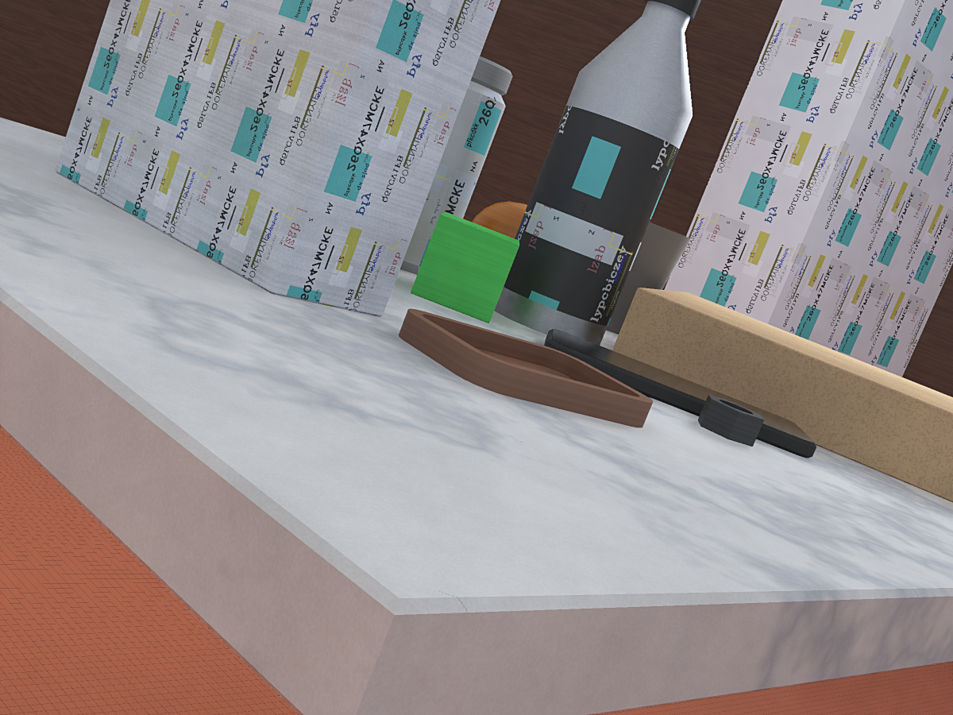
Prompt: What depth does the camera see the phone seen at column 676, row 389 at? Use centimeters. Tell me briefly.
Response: 58.5cm from the camera.

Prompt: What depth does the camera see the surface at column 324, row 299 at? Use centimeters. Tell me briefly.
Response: 48.1cm from the camera.

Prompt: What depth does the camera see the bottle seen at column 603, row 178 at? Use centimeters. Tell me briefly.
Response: 66.8cm from the camera.

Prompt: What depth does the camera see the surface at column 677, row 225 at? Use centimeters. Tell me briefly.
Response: 350.0cm from the camera.

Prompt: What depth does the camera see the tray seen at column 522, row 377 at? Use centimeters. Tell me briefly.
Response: 43.9cm from the camera.

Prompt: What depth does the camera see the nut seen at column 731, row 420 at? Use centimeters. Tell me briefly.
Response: 54.6cm from the camera.

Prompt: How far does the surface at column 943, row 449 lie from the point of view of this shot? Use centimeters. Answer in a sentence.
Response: The surface at column 943, row 449 sits about 63.5cm away.

